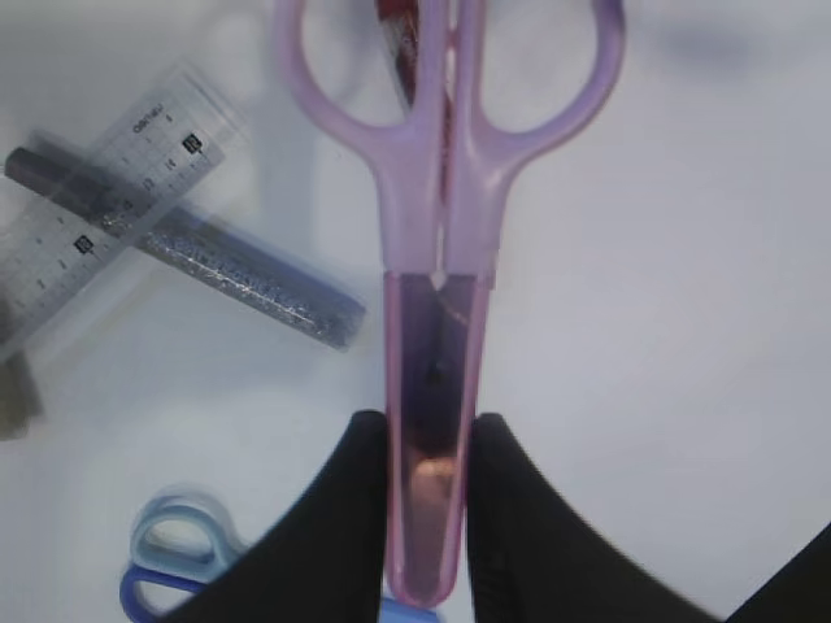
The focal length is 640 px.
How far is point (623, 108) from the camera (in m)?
0.228
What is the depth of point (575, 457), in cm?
24.4
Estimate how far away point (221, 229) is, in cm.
23.0
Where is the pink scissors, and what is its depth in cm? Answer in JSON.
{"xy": [439, 223], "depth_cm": 10.7}
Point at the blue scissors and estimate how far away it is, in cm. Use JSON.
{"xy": [160, 563], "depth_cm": 23.9}
